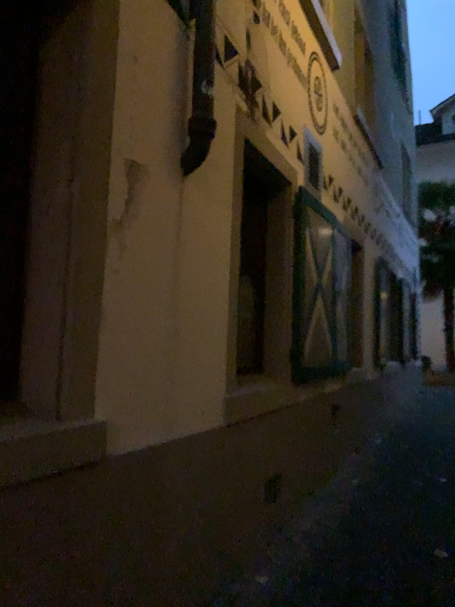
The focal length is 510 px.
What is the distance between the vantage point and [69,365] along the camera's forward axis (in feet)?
5.70

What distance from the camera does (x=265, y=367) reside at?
3820 millimetres

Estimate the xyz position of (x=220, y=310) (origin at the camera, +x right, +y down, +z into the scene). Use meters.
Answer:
(-0.03, 0.07, 2.74)

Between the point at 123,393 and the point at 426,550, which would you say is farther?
the point at 426,550

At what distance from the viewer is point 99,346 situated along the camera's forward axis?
73.0 inches

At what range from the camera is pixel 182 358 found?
240cm

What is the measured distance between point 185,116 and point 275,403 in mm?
1963

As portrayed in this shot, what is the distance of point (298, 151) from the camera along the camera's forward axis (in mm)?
4094

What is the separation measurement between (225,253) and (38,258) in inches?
47.8

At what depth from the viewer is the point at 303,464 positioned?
13.2ft

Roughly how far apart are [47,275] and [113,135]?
1.96 feet

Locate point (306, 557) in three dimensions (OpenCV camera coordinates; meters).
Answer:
(0.48, 1.58, 3.09)

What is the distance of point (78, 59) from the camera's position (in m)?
1.79

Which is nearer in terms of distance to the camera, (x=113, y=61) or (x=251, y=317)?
(x=113, y=61)

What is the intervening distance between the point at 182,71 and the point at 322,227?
2.36m

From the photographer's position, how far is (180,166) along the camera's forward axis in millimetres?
2322

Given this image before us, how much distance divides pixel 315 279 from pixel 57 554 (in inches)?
119

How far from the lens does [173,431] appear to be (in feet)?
7.58

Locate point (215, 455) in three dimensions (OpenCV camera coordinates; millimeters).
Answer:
(-57, 823, 2650)

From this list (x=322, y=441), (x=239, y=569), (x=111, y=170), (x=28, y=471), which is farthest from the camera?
(x=322, y=441)

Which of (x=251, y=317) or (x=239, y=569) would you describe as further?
(x=251, y=317)

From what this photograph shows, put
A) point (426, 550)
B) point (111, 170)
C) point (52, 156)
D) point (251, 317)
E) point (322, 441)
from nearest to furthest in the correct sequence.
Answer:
point (52, 156) → point (111, 170) → point (426, 550) → point (251, 317) → point (322, 441)

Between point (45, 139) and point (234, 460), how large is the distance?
1937 mm
